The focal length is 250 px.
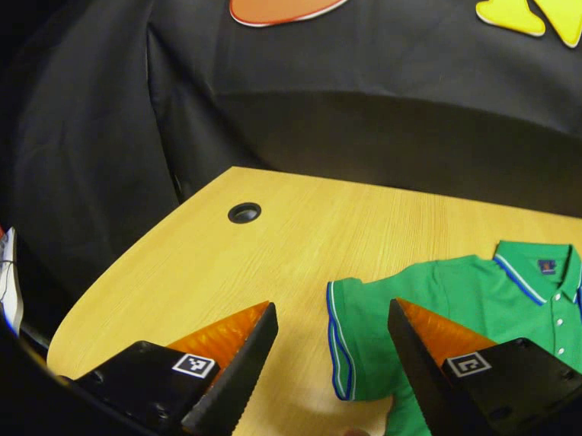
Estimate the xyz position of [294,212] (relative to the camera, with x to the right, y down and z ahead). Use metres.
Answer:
(0.005, -0.009, 0.355)

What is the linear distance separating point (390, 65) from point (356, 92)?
0.068 metres

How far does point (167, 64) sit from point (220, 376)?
654 millimetres

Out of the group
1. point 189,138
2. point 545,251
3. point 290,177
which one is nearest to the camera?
point 545,251

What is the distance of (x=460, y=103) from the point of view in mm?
228

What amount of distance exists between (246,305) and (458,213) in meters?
0.321

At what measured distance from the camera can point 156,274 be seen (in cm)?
27.3

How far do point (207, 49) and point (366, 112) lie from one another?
35.9 cm

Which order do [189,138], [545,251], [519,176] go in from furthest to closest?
[189,138] > [519,176] > [545,251]

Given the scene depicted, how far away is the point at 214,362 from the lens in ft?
0.252

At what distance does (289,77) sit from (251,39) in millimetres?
125

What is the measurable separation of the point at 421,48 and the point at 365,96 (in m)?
0.118

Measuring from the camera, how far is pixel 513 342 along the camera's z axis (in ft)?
0.180

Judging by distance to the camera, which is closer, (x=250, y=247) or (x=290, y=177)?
(x=250, y=247)

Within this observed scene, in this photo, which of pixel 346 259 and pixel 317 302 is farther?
pixel 346 259

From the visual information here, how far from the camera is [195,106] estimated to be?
47.0 centimetres

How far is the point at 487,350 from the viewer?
5.8cm

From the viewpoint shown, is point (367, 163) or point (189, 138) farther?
point (189, 138)

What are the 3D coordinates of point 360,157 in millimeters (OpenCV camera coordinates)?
(109, -111, 366)

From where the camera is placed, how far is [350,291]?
0.715 feet

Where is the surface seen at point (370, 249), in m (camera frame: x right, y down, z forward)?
(0.092, 0.044, 0.273)

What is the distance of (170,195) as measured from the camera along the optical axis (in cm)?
61.8

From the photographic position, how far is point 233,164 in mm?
539
